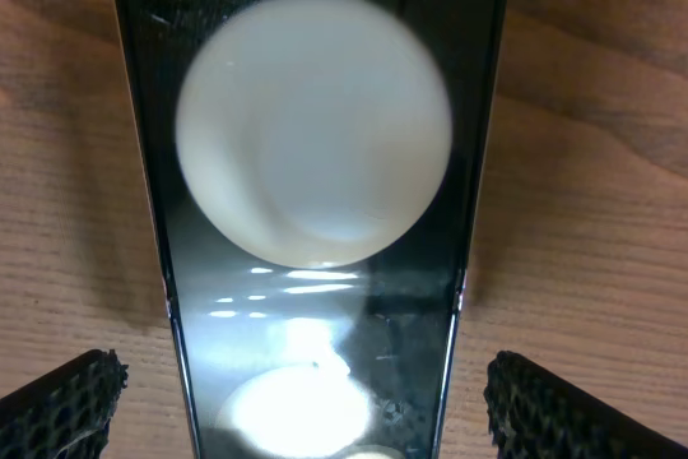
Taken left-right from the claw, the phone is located 0.4 centimeters right.
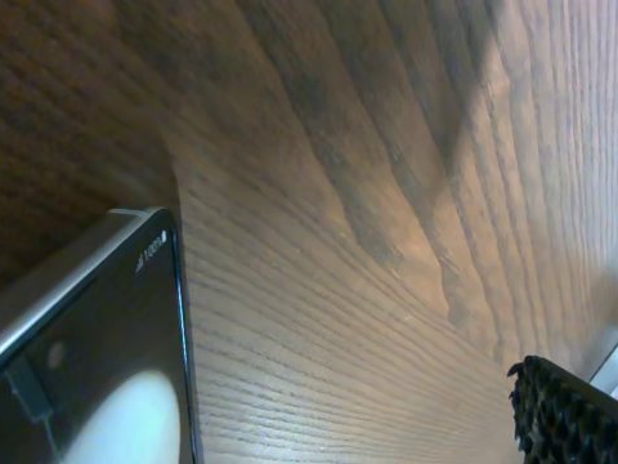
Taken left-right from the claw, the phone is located 3.8 centimeters left.
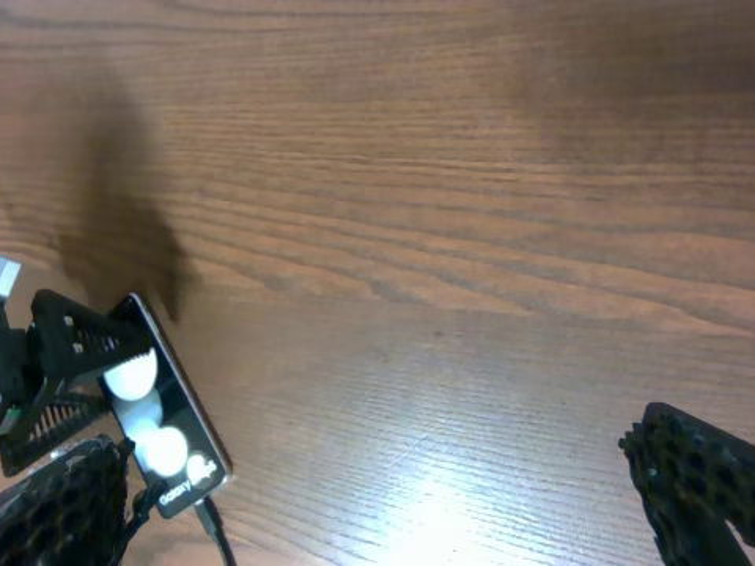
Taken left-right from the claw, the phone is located 14.9 centimeters left.
